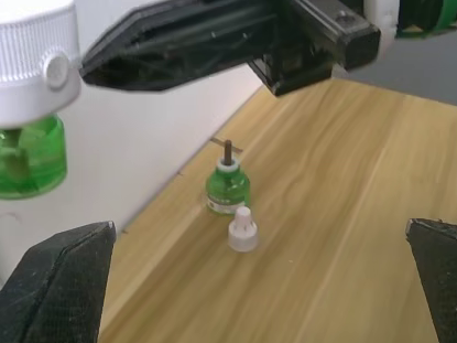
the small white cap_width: 26 mm.
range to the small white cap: 392 mm.
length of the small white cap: 42 mm.
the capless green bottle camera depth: 422 mm.
